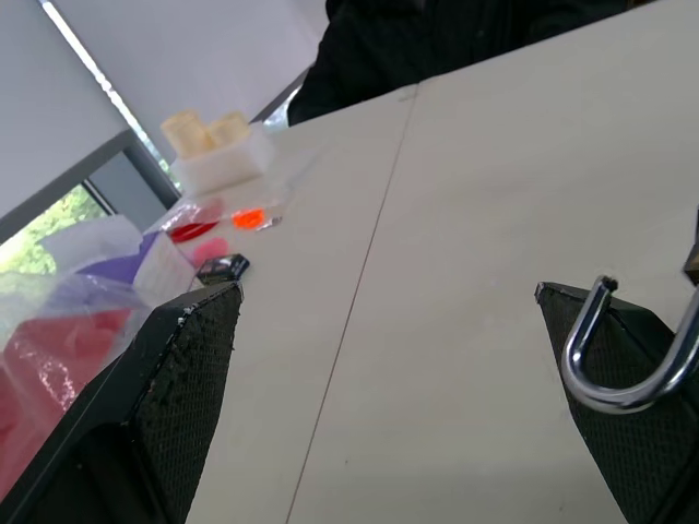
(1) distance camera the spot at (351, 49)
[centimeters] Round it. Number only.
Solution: 92
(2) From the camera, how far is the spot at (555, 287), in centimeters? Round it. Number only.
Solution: 9
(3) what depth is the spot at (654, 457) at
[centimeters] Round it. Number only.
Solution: 6
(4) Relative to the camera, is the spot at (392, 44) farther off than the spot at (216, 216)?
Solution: Yep
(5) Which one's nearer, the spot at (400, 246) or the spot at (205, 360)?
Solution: spot at (205, 360)
